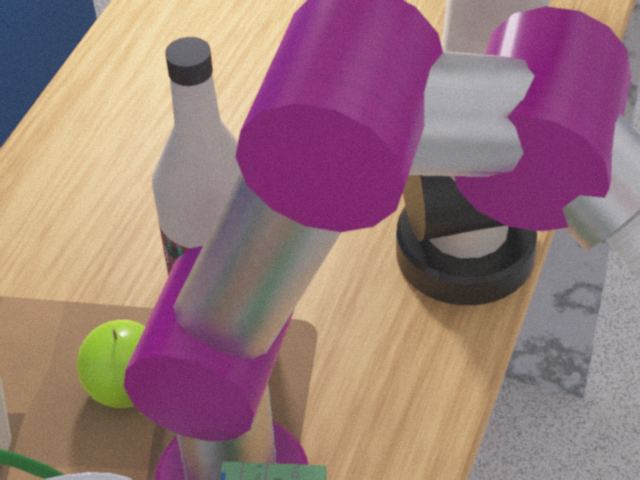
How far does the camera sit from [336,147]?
0.658 m

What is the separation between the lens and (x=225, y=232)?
0.767 meters

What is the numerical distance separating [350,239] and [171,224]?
0.820 feet

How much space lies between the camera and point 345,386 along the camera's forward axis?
1.088m

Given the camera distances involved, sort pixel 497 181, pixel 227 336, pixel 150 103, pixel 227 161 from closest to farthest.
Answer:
pixel 497 181, pixel 227 336, pixel 227 161, pixel 150 103

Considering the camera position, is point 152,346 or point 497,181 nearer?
point 497,181

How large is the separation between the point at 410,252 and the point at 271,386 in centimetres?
15.9

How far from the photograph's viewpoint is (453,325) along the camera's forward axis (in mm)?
1125

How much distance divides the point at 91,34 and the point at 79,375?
0.458 m

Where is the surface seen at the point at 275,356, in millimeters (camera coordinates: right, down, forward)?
(-28, 73, 874)

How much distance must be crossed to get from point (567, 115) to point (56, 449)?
0.523m

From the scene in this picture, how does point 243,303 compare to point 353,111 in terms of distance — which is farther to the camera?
point 243,303

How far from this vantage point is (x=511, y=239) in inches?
44.85

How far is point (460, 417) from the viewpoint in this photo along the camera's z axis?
106.4 centimetres

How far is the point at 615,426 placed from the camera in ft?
6.716

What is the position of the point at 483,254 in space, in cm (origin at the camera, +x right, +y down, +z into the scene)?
(13.3, 1.2, 112.7)

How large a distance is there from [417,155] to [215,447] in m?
0.302

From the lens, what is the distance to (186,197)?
0.957m

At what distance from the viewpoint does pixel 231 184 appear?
3.147 feet

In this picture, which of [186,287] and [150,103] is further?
[150,103]

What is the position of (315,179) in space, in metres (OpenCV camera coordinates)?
(-0.002, -0.030, 0.678)

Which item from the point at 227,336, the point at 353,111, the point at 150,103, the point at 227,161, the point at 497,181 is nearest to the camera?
the point at 353,111

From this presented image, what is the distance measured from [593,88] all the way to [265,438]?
34.6 centimetres
